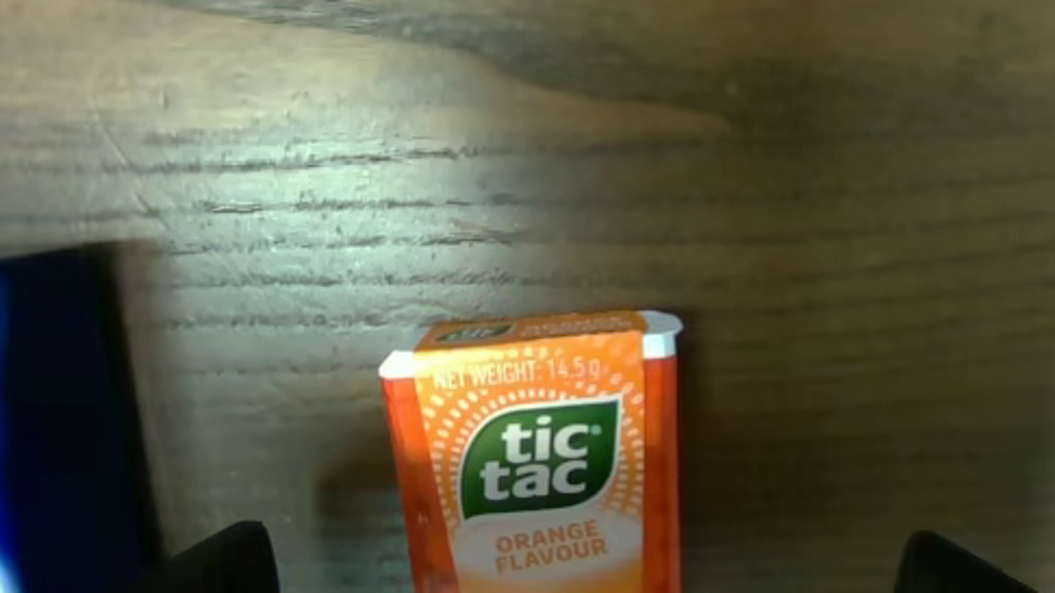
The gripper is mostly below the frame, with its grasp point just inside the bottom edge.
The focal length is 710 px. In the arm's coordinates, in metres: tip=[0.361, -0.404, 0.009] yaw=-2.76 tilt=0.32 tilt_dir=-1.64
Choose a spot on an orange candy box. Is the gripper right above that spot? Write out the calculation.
Orange candy box: pixel (539, 513)
Where the gripper would land: (573, 575)
Error right in the image ≈ -0.004 m
Error up in the image ≈ 0.011 m
Image right, in the arm's axes = (cos(yaw), sin(yaw)) = (cos(-2.76), sin(-2.76)) = (-0.928, -0.372)
Image up, in the arm's axes = (-sin(yaw), cos(yaw)) = (0.372, -0.928)
Move = error right * image right + error up * image up = -0.004 * (-0.928, -0.372) + 0.011 * (0.372, -0.928) = (0.008, -0.009) m
New position = tip + move = (0.361, -0.404) + (0.008, -0.009) = (0.369, -0.413) m
Distance to move = sqrt(0.008^2 + (-0.009)^2) = 0.012 m
Lined up (within 0.02 m)? 0.012 < 0.02, so yes
